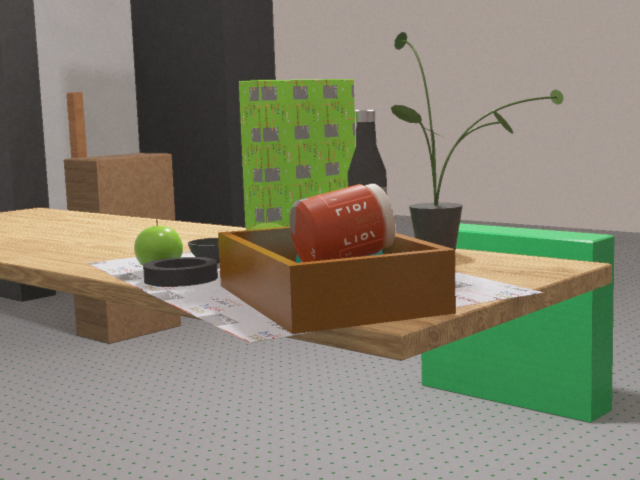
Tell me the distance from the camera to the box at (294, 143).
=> about 149 cm
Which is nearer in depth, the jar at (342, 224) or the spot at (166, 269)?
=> the jar at (342, 224)
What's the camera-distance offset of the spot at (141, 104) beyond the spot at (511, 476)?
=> about 220 cm
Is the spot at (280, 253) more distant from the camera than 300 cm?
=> nope
